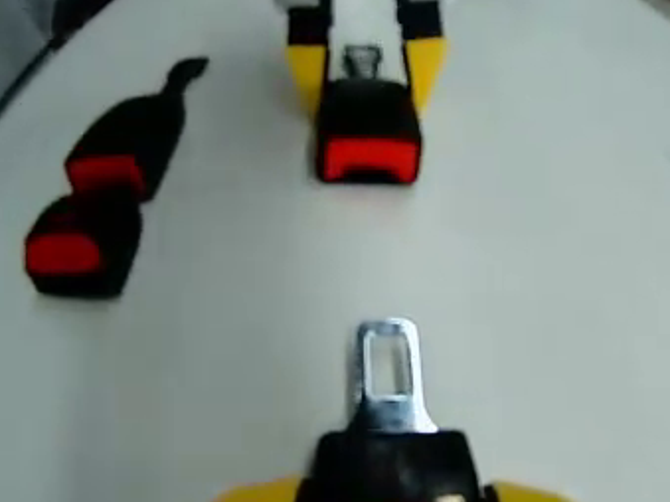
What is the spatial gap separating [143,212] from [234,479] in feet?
0.444

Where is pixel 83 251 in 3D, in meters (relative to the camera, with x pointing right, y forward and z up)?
(-0.101, 0.147, 0.003)

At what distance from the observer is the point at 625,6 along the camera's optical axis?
636mm

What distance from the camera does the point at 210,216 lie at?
0.194m

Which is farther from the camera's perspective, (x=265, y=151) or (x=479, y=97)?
(x=479, y=97)

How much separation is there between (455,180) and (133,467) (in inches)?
7.85

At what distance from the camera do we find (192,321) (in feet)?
0.524

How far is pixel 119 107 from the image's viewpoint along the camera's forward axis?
206 millimetres

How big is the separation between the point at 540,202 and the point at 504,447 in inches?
5.32

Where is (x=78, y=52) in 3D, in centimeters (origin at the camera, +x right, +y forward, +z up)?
(-26.8, 33.6, 21.1)

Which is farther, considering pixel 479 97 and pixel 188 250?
pixel 479 97

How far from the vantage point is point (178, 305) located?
164mm

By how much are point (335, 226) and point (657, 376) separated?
0.169 meters

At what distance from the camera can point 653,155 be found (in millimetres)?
255

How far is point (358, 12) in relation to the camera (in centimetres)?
36.2

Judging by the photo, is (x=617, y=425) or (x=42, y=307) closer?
(x=617, y=425)

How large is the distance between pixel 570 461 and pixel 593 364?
0.151ft

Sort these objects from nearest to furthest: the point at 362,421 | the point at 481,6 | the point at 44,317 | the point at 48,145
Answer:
the point at 362,421
the point at 44,317
the point at 48,145
the point at 481,6

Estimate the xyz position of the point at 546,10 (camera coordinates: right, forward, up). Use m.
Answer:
(0.275, 0.454, 0.344)

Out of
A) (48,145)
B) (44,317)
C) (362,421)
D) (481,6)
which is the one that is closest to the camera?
(362,421)

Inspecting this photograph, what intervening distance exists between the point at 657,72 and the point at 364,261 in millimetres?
513

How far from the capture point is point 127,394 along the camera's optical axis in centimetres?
14.0

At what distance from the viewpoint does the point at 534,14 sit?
1.406ft
